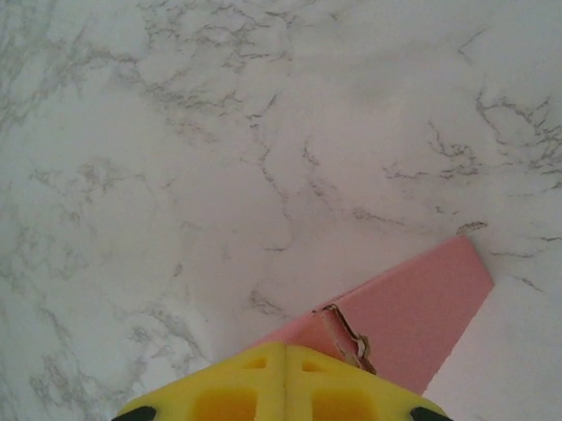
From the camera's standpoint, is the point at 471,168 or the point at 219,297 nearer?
the point at 471,168

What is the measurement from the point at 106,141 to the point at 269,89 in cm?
21.6

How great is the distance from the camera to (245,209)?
28.7 centimetres

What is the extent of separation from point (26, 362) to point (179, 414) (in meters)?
0.582

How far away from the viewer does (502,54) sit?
0.613 ft

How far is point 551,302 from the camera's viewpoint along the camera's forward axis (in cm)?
17.3

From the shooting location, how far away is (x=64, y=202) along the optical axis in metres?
0.470

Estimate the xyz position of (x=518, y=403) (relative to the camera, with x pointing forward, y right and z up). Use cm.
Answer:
(17.9, 10.5, -8.5)

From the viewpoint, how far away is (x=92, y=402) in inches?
16.37

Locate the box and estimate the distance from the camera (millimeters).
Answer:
(423,303), 134 millimeters

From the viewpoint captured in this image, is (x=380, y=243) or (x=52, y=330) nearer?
(x=380, y=243)

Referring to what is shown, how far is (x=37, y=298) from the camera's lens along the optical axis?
0.510m

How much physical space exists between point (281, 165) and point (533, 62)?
14.8 centimetres

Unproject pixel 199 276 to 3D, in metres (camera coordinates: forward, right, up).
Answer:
(0.316, -0.062, -0.051)

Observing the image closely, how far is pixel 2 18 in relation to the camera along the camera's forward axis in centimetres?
62.7

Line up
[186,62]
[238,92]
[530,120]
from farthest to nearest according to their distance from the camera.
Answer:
1. [186,62]
2. [238,92]
3. [530,120]

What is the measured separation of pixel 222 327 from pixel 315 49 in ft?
0.659

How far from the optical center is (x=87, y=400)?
0.422 m
